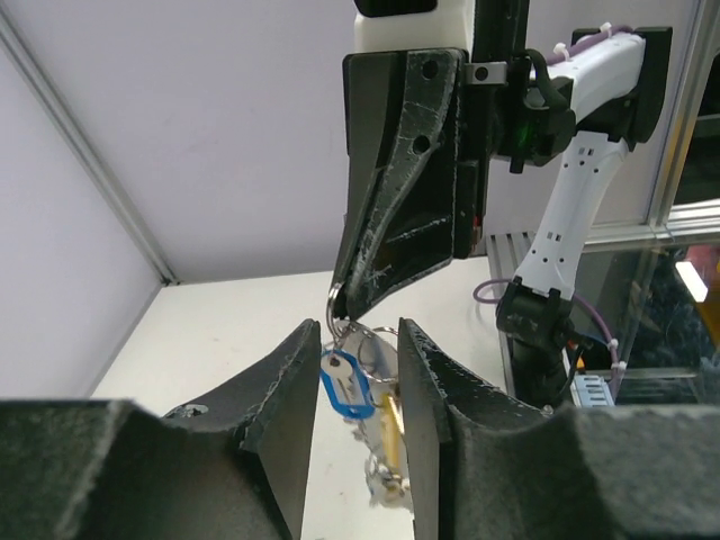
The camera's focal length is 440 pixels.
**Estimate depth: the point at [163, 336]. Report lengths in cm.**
84.9

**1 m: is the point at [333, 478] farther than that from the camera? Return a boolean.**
false

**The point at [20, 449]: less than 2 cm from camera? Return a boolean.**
false

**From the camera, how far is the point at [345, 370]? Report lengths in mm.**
186

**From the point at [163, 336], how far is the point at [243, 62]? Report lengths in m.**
0.520

